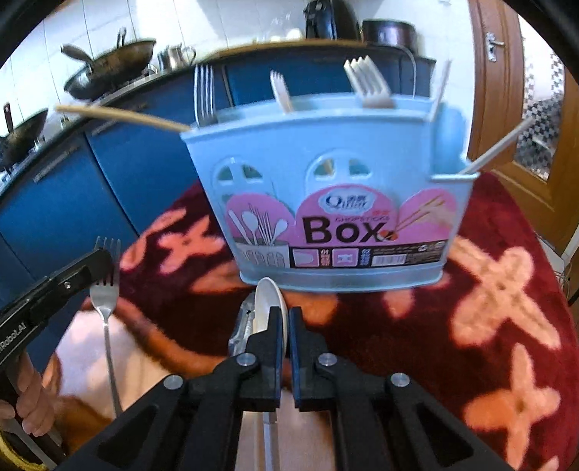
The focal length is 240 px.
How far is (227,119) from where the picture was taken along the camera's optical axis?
167 mm

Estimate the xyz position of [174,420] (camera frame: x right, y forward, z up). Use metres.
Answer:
(-0.033, 0.046, -0.052)

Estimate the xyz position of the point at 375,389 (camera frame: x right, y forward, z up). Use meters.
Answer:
(0.029, 0.063, -0.051)

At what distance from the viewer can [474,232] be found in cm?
21.1

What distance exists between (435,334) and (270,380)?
13.5 cm

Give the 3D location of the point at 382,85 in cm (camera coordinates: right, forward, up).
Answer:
(6.8, 13.7, 11.0)

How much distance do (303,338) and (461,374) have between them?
0.406 ft

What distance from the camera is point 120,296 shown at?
0.206 meters

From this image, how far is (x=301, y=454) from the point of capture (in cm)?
9.2

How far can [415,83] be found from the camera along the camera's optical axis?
0.933 m

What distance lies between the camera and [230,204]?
0.152 metres

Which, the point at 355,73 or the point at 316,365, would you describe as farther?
the point at 355,73

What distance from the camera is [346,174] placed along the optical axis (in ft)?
0.402

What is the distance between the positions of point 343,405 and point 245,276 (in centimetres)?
16.6

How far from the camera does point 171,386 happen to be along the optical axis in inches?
2.26

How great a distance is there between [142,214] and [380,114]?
62.8 centimetres

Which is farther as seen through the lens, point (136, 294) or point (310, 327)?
point (136, 294)

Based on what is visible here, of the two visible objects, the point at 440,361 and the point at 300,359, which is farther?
the point at 440,361

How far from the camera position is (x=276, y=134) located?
0.377 feet

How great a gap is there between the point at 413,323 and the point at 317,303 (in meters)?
0.077

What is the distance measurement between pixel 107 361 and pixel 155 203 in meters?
0.499

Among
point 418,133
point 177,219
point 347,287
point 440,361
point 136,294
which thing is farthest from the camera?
point 177,219

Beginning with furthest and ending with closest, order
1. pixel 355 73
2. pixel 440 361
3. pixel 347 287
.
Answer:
1. pixel 347 287
2. pixel 355 73
3. pixel 440 361
